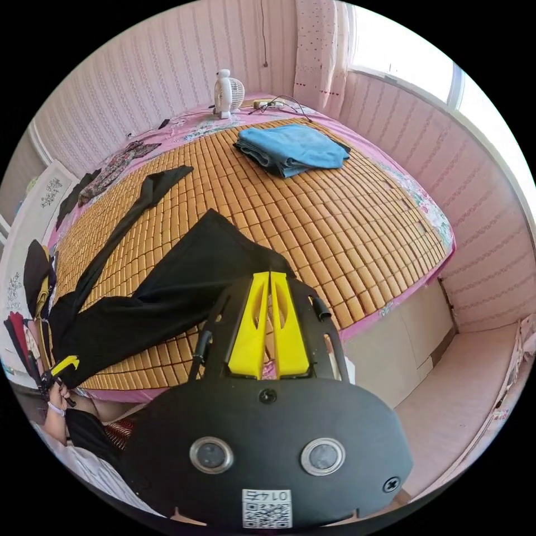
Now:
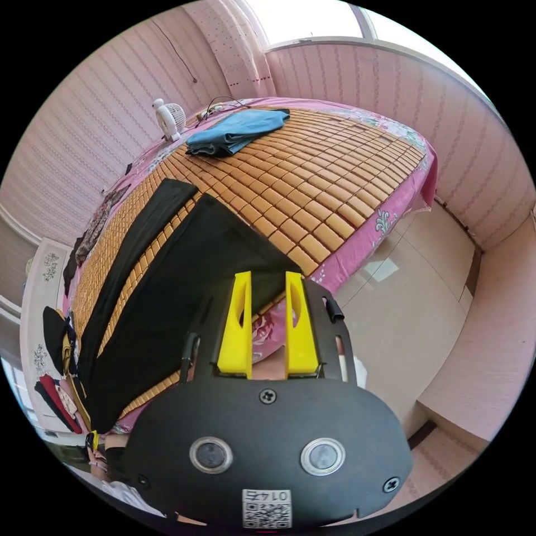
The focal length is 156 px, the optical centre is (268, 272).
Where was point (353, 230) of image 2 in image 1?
[363, 316]
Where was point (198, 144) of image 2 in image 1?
[252, 146]
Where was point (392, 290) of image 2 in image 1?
[365, 339]
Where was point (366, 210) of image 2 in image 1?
[379, 302]
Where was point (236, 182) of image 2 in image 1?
[281, 217]
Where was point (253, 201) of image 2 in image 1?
[293, 250]
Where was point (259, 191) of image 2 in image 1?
[301, 241]
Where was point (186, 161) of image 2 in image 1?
[232, 154]
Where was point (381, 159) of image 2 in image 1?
[411, 251]
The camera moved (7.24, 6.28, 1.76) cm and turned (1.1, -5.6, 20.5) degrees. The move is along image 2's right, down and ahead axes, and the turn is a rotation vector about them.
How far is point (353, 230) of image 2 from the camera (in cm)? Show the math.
Same point in image 1: (363, 316)
Lens distortion: too large to triangulate
Depth by eye ≈ 17.0 cm
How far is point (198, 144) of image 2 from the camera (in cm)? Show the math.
Same point in image 1: (252, 146)
Lens distortion: too large to triangulate
Depth by eye ≈ 31.9 cm
